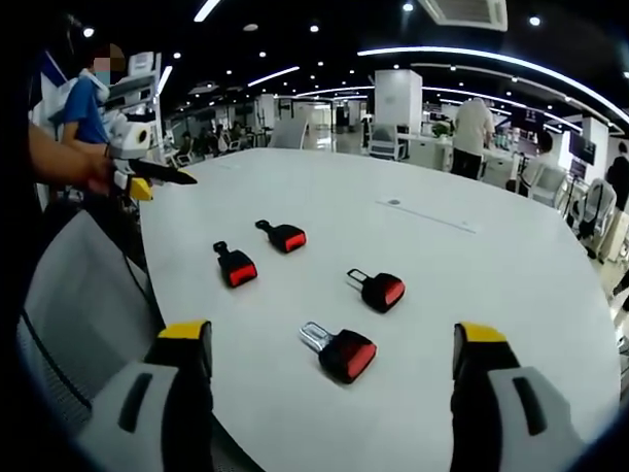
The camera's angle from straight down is 59 degrees.
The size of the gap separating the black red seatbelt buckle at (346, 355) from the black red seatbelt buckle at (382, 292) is 64 mm.
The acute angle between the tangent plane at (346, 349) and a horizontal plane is 6 degrees.
